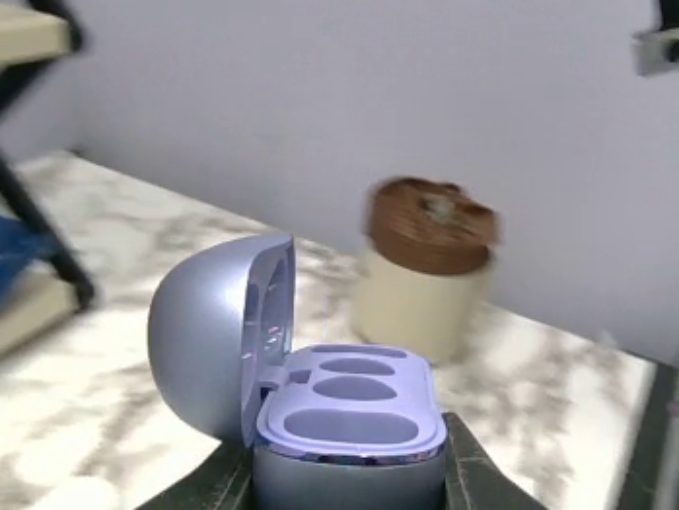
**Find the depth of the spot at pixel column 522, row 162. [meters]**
about 0.735 m

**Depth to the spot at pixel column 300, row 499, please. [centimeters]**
about 9.8 cm

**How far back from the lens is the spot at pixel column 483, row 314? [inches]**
about 28.8 in

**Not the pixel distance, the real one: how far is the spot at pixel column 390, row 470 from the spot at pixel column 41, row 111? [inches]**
about 34.9 in

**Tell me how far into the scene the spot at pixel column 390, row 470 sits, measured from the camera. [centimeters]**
about 9.6 cm

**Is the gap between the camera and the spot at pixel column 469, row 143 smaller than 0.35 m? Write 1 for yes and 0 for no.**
0

